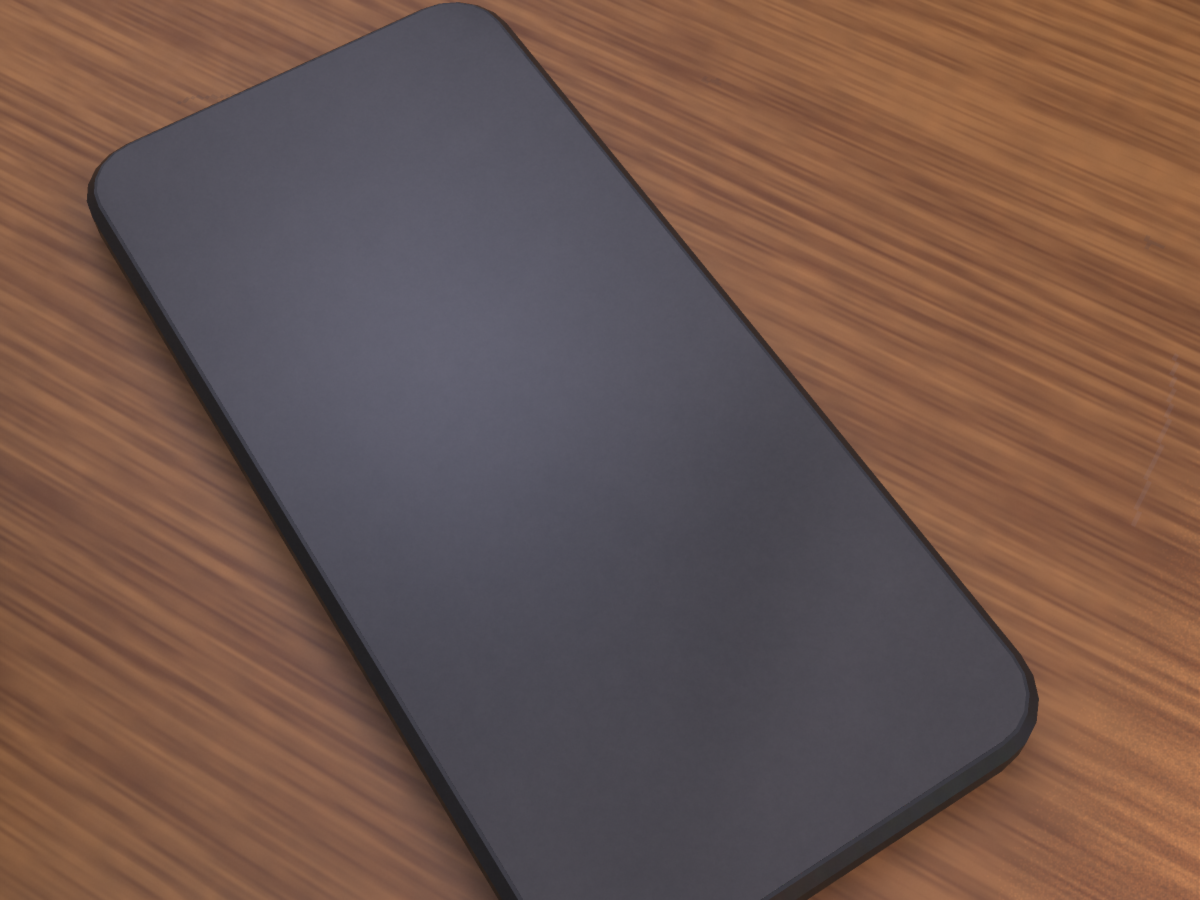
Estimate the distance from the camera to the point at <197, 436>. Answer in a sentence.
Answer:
The camera sees the point at <197, 436> at a depth of 243 millimeters.
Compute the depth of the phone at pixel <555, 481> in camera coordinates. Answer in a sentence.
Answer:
The phone at pixel <555, 481> appears at a camera distance of 229 millimeters.
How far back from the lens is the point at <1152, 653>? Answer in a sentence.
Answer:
The point at <1152, 653> sits 225 millimeters from the camera.
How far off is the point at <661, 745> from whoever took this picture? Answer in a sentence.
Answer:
Along the camera's viewing axis, the point at <661, 745> is 210 millimeters out.
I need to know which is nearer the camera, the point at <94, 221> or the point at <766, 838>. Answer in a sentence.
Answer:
Looking at the point at <94, 221> and the point at <766, 838>, the camera sits closer to the point at <766, 838>.
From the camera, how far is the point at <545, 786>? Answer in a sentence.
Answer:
The range from the camera to the point at <545, 786> is 208 millimeters.
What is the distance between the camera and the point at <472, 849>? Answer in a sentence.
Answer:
The depth at the point at <472, 849> is 206 millimeters.
